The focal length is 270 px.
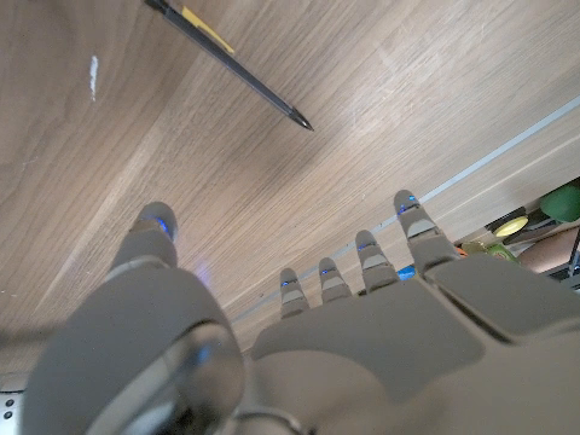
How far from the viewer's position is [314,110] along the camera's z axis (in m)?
0.231

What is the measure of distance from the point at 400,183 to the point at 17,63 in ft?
1.200

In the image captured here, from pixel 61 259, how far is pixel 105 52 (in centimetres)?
23.5

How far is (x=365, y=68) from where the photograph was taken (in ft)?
0.703

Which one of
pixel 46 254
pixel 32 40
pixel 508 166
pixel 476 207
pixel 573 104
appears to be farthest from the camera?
pixel 476 207

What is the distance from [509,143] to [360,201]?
7.64 inches

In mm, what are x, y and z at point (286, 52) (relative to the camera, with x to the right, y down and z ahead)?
(-2, -103, 188)

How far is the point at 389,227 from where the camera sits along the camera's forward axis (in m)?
0.454

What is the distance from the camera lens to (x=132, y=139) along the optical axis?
0.670 ft

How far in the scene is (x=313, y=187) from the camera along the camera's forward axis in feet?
1.030

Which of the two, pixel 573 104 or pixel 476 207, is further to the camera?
pixel 476 207

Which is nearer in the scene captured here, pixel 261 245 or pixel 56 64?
pixel 56 64

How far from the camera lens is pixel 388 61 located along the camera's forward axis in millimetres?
215

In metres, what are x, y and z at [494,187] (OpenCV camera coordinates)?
(0.328, -0.043, 0.444)

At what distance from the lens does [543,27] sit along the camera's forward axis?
23.3cm

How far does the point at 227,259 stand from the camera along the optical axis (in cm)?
38.7

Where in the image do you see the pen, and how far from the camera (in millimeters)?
[231,67], 181 millimeters

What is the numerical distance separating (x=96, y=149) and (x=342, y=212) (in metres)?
0.282
